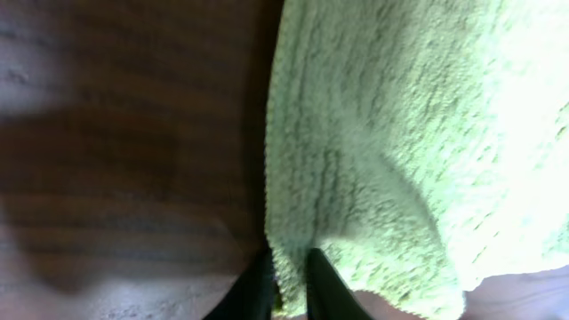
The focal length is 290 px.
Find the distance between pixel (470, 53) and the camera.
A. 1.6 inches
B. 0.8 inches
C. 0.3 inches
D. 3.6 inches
D. 3.6 inches

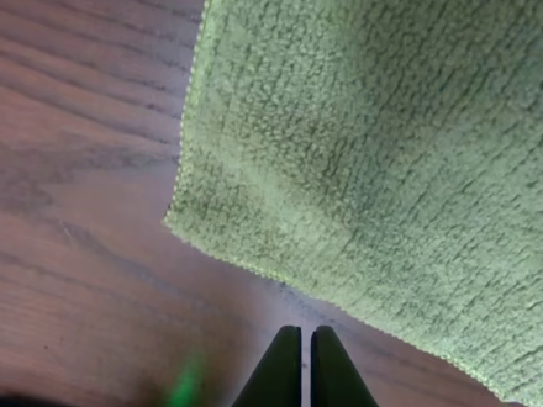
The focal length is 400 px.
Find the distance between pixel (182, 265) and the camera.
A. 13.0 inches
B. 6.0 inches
B. 6.0 inches

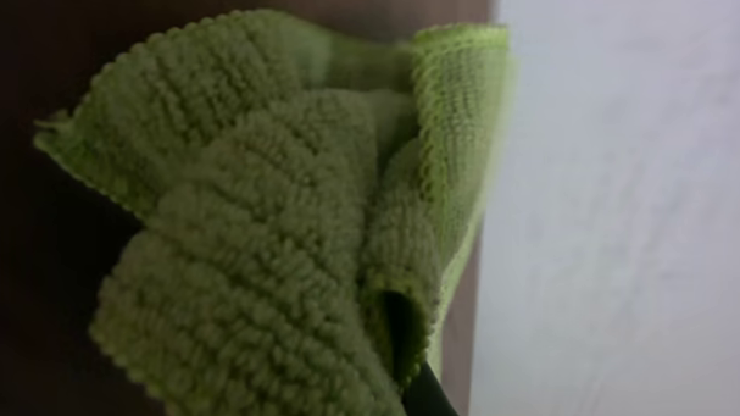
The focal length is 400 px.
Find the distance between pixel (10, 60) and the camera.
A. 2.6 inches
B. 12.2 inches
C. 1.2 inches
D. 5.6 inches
A. 2.6 inches

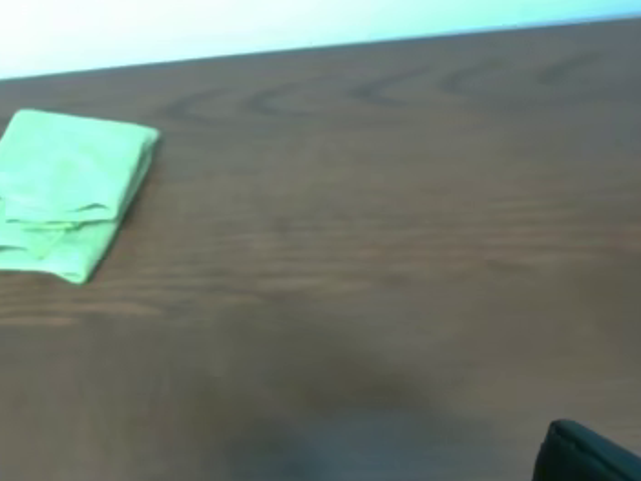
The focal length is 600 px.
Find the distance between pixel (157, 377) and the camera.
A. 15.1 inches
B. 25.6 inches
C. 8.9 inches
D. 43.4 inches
A. 15.1 inches

